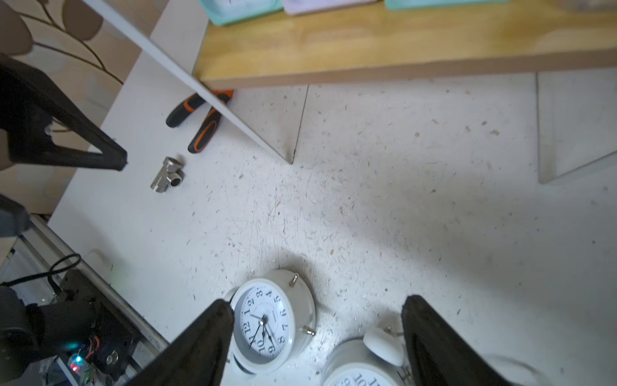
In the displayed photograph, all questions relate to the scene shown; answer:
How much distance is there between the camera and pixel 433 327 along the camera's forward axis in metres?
0.078

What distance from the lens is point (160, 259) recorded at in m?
0.332

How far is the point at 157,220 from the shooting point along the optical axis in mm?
354

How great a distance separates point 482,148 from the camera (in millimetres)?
240

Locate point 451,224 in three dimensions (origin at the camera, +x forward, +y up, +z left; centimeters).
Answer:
(23.1, -3.6, -14.8)

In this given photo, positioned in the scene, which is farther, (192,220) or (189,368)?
(192,220)

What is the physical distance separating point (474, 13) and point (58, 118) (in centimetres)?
27.9

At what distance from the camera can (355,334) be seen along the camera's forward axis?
0.233 m

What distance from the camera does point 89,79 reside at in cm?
46.9

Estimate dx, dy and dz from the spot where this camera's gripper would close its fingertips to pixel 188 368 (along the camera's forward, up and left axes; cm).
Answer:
(-2.4, -0.4, 4.2)

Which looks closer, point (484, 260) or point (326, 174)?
point (484, 260)

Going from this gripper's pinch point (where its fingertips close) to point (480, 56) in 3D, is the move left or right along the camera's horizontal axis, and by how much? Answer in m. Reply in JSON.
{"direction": "right", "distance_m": 0.077}

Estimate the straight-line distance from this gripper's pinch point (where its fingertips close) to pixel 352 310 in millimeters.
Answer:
167

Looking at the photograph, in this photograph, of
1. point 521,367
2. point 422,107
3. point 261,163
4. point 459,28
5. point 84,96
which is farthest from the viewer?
point 84,96

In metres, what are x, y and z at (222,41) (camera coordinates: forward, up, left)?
(0.160, 0.102, 0.068)

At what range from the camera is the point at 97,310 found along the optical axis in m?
0.331

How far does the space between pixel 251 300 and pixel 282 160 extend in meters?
0.164

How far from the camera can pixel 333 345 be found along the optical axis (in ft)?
0.777

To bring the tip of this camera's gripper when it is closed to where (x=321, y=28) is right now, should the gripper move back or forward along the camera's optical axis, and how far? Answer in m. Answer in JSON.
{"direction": "forward", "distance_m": 0.038}

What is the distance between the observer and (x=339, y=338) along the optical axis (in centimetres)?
23.6

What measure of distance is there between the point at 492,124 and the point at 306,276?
0.269 metres

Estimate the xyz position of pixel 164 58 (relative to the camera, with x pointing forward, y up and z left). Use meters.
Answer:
(0.134, 0.076, 0.093)

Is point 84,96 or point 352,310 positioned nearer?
point 352,310

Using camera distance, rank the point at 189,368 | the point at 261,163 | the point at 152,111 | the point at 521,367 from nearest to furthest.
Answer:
the point at 189,368 < the point at 521,367 < the point at 261,163 < the point at 152,111

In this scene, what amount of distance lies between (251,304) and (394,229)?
17.6 cm

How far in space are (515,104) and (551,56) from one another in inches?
7.91

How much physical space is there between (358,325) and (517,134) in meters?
0.258
